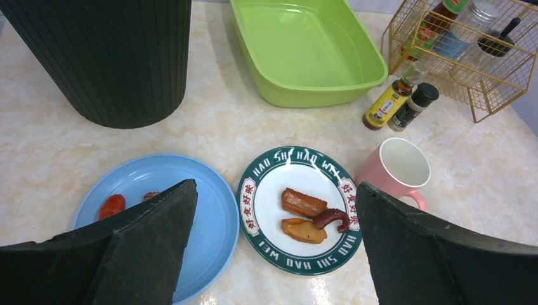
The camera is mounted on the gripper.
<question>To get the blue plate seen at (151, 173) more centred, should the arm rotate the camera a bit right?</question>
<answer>no</answer>
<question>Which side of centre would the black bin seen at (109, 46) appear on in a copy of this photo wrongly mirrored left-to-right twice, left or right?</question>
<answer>left</answer>
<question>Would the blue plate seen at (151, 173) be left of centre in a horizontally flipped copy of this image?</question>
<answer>no</answer>
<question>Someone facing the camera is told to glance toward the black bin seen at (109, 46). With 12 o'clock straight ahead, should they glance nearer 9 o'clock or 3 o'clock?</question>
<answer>3 o'clock</answer>
